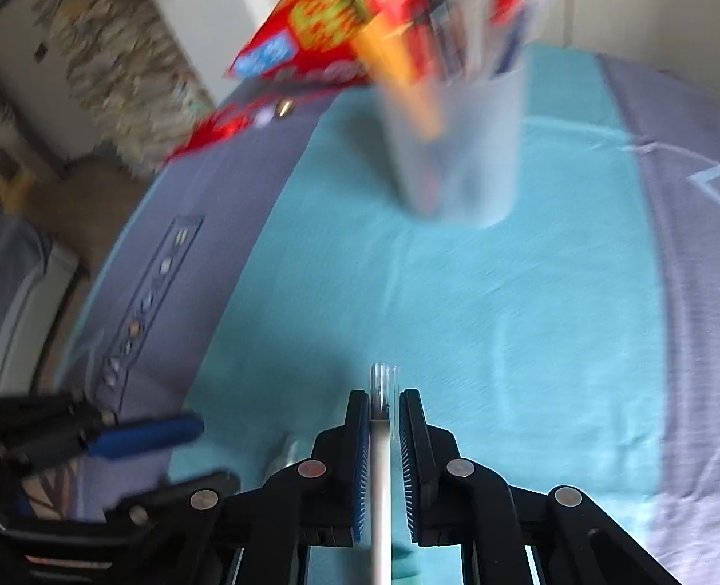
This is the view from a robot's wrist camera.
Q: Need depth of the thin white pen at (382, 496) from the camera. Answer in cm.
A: That's 11.1 cm.
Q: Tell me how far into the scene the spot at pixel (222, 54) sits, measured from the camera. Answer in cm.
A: The camera is 59.6 cm from the spot at pixel (222, 54).
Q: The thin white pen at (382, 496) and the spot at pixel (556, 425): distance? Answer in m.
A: Approximately 0.083 m.
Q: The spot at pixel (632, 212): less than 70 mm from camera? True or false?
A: false
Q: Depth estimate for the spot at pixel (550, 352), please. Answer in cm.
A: Somewhere near 14.8 cm.
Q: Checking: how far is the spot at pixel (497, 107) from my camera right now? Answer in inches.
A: Somewhere near 4.8 in.
